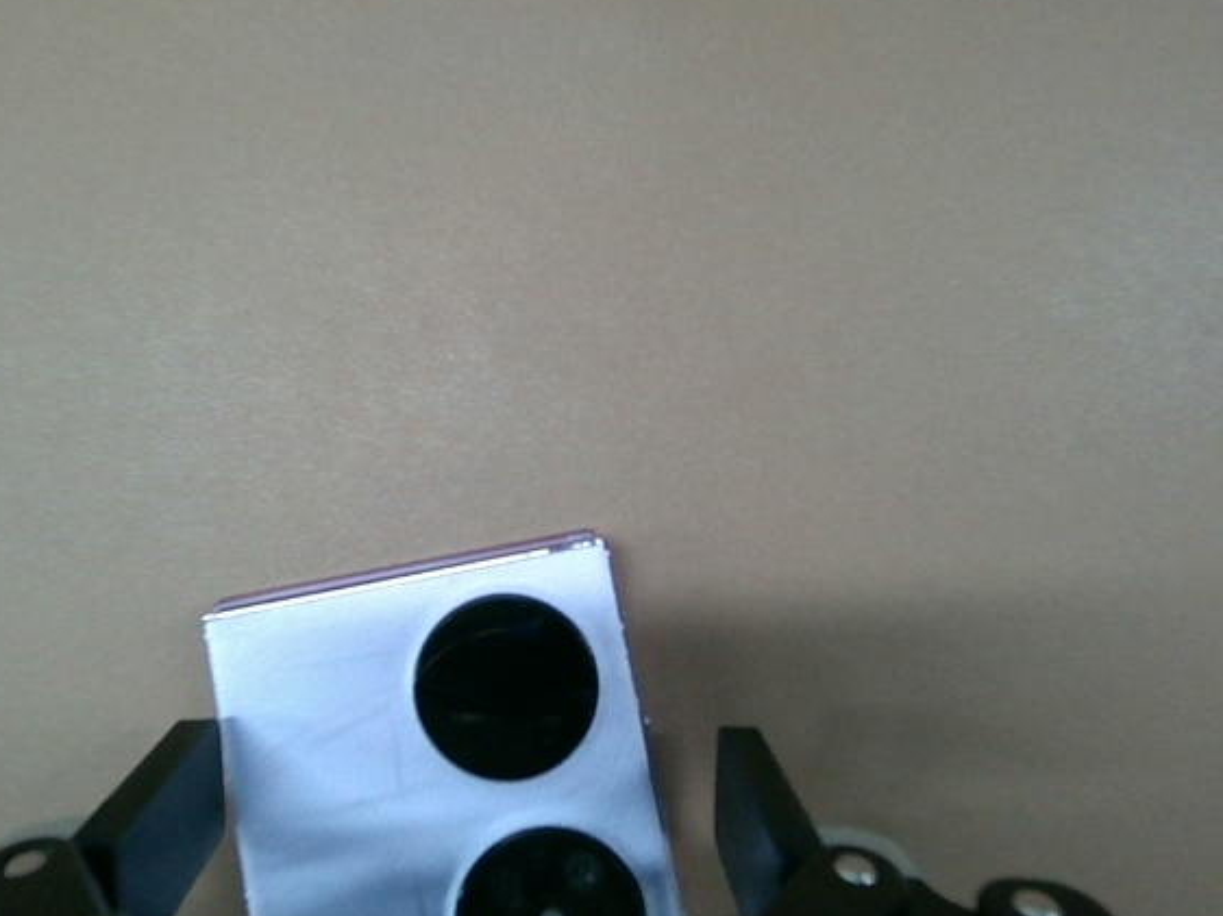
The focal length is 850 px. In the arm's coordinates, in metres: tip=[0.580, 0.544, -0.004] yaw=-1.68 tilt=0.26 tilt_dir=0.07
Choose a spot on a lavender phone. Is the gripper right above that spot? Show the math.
Lavender phone: at (451, 732)
Spot straight below the gripper: (476, 747)
Error right in the picture ≈ -0.002 m
Error up in the picture ≈ 0.008 m
Picture right, in the arm's axes = (cos(yaw), sin(yaw)) = (cos(-1.68), sin(-1.68)) = (-0.109, -0.994)
Picture up, in the arm's axes = (-sin(yaw), cos(yaw)) = (0.994, -0.109)
Move = error right × picture right + error up × picture up = -0.002 × (-0.109, -0.994) + 0.008 × (0.994, -0.109) = (0.008, 0.001) m
Goal = tip + move = (0.580, 0.544) + (0.008, 0.001) = (0.588, 0.545) m
Distance to move = √(0.008² + 0.001²) = 0.008 m
Lined up (within 0.02 m)? 0.008 < 0.02, so yes
